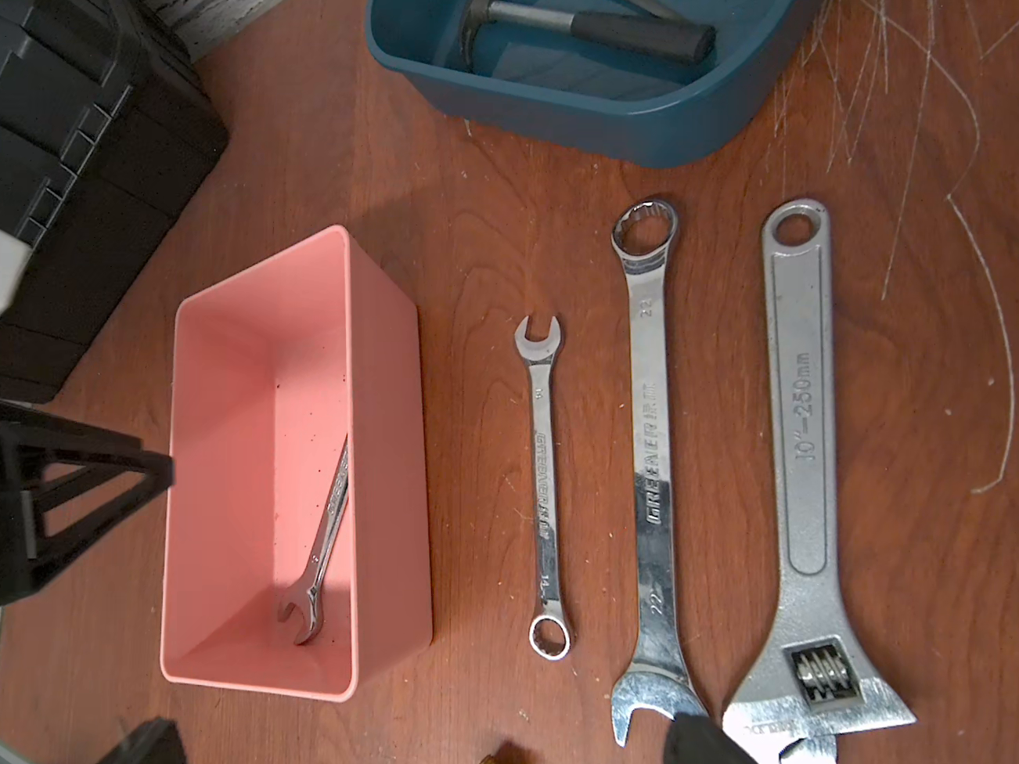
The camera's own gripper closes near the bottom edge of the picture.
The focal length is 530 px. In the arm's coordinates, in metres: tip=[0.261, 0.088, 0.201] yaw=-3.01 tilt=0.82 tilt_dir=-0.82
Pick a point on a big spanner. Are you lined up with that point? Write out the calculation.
Big spanner: pixel (652, 445)
Going straight down, the gripper lands at: (639, 631)
Error right in the image ~ 0.010 m
Error up in the image ~ 0.084 m
Image right, in the arm's axes = (cos(yaw), sin(yaw)) = (cos(-3.01), sin(-3.01)) = (-0.991, -0.131)
Image up, in the arm's axes = (-sin(yaw), cos(yaw)) = (0.131, -0.991)
Move = error right * image right + error up * image up = 0.010 * (-0.991, -0.131) + 0.084 * (0.131, -0.991) = (0.001, -0.085) m
Goal = tip + move = (0.261, 0.088) + (0.001, -0.085) = (0.262, 0.003) m
Length of the move = sqrt(0.001**2 + (-0.085)**2) = 0.085 m
Lined up (within 0.02 m)? 0.085 >= 0.02, so no
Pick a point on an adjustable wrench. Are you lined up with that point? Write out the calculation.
Adjustable wrench: pixel (801, 476)
Going straight down, the gripper lands at: (639, 631)
Error right in the image ~ 0.069 m
Error up in the image ~ 0.066 m
Image right, in the arm's axes = (cos(yaw), sin(yaw)) = (cos(-3.01), sin(-3.01)) = (-0.991, -0.131)
Image up, in the arm's axes = (-sin(yaw), cos(yaw)) = (0.131, -0.991)
Move = error right * image right + error up * image up = 0.069 * (-0.991, -0.131) + 0.066 * (0.131, -0.991) = (-0.060, -0.074) m
Goal = tip + move = (0.261, 0.088) + (-0.060, -0.074) = (0.201, 0.014) m
Length of the move = sqrt((-0.060)**2 + (-0.074)**2) = 0.095 m
Lined up (within 0.02 m)? 0.095 >= 0.02, so no
